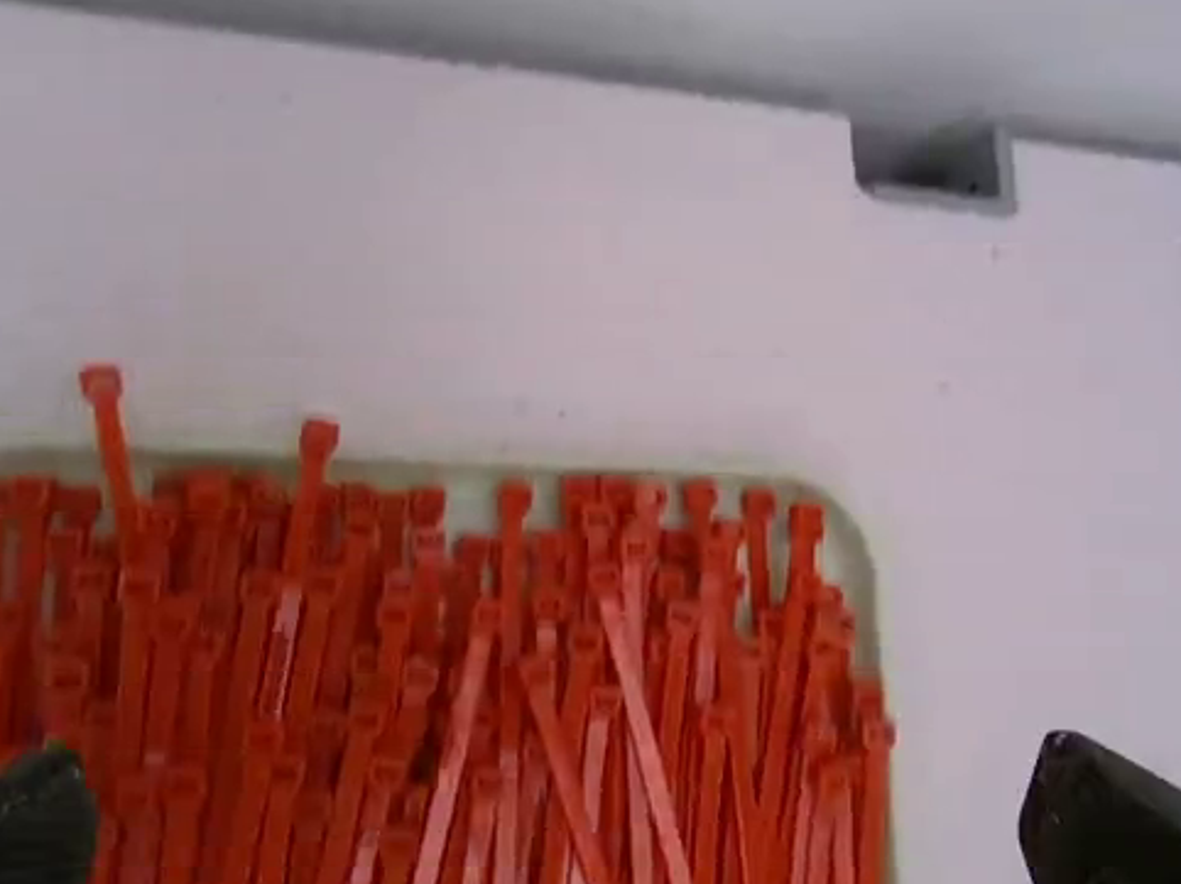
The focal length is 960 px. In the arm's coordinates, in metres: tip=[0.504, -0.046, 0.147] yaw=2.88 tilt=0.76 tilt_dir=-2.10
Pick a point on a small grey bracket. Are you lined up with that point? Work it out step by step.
Small grey bracket: pixel (934, 157)
Going straight down, the gripper lands at: (411, 743)
Error right in the picture ~ 0.199 m
Error up in the picture ~ 0.218 m
Picture right, in the arm's axes = (cos(yaw), sin(yaw)) = (cos(2.88), sin(2.88)) = (-0.966, 0.259)
Picture up, in the arm's axes = (-sin(yaw), cos(yaw)) = (-0.259, -0.966)
Move = error right * picture right + error up * picture up = 0.199 * (-0.966, 0.259) + 0.218 * (-0.259, -0.966) = (-0.249, -0.159) m
New position = tip + move = (0.504, -0.046) + (-0.249, -0.159) = (0.255, -0.205) m
Distance to move = sqrt((-0.249)**2 + (-0.159)**2) = 0.295 m
Lined up (within 0.02 m)? 0.295 >= 0.02, so no
